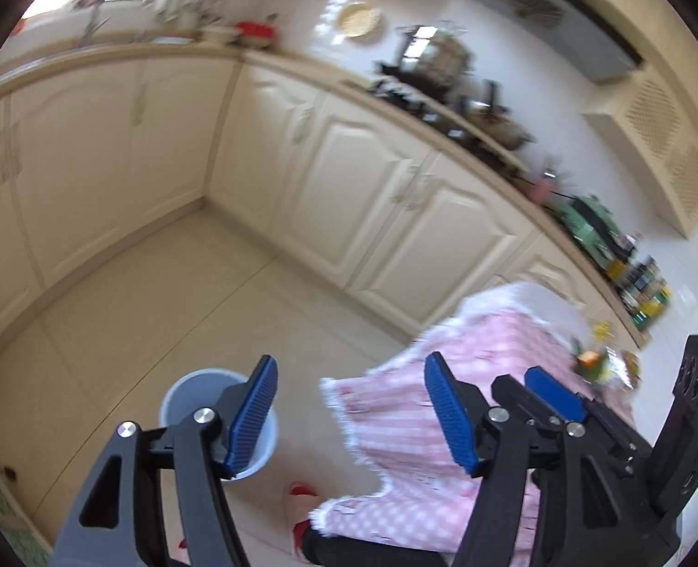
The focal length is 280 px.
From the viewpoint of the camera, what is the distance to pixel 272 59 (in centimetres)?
74.8

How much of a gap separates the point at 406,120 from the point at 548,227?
21.68 inches

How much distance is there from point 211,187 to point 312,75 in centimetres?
70.2

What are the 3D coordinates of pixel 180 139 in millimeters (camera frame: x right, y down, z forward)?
(-631, -542, 823)

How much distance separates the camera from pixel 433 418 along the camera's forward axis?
30.2cm

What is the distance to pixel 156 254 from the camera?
37.45 inches

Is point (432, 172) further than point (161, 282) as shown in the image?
No

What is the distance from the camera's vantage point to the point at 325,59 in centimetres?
115.9

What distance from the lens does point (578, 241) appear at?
0.81 m

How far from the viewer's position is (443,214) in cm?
85.1

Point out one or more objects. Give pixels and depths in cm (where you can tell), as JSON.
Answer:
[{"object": "bin", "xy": [186, 393], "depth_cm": 52.2}, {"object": "pink checked tablecloth", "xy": [397, 424], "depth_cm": 35.0}, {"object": "counter", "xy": [503, 172]}]

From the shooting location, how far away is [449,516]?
0.730 ft

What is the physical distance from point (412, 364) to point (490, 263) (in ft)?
2.16

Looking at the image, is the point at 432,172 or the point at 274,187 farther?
the point at 274,187

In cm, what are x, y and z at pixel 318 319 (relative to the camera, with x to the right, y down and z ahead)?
(-12.1, 14.4, 112.1)

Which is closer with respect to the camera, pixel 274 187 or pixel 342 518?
pixel 342 518

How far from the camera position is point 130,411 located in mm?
561

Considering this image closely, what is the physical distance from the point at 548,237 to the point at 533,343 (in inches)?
24.51
